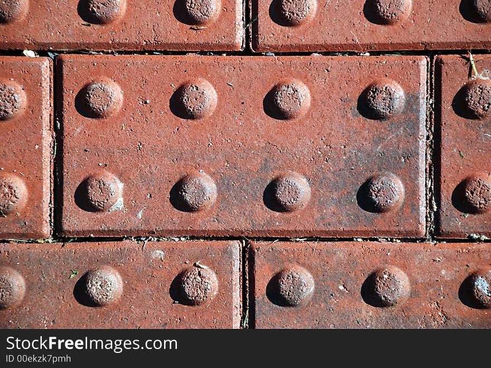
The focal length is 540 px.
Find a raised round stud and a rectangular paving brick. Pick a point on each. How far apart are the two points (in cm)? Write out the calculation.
Raised round stud: at (388, 287), depth ≈ 29.0 cm
Rectangular paving brick: at (241, 144), depth ≈ 29.2 cm
Offset in the image plane ≈ 11.0 cm
Depth offset = 29.2 - 29.0 = 0.2 cm
Distance = √(offset in the image plane² + depth offset²) = √(11.0² + 0.2²) = 11.0 cm
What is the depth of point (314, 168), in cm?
29.2
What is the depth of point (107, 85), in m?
0.291
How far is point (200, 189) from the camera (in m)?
0.291
